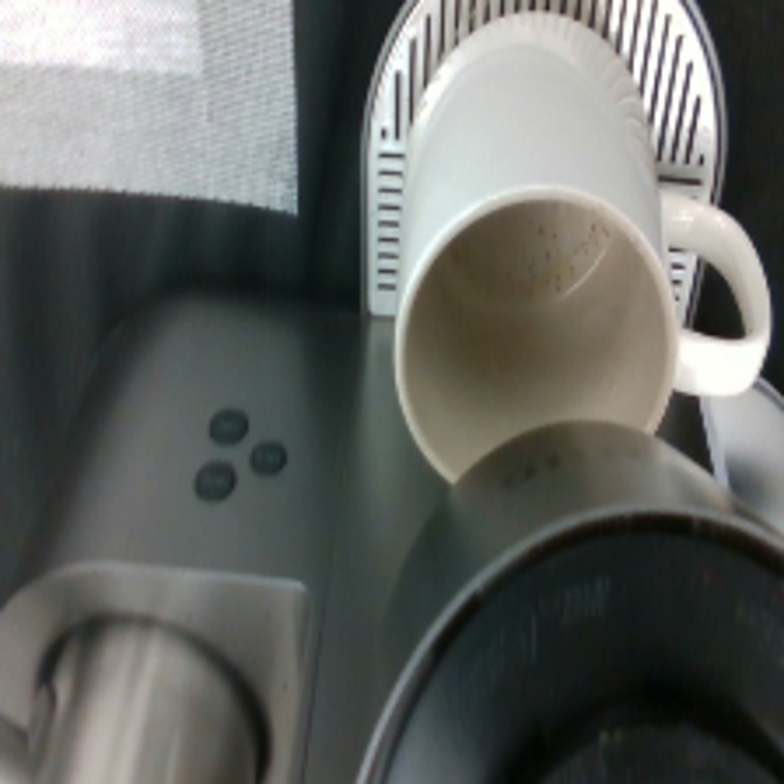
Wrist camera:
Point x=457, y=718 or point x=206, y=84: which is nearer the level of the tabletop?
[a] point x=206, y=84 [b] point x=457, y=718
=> [a]
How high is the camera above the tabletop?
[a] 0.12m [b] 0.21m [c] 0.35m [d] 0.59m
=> [c]
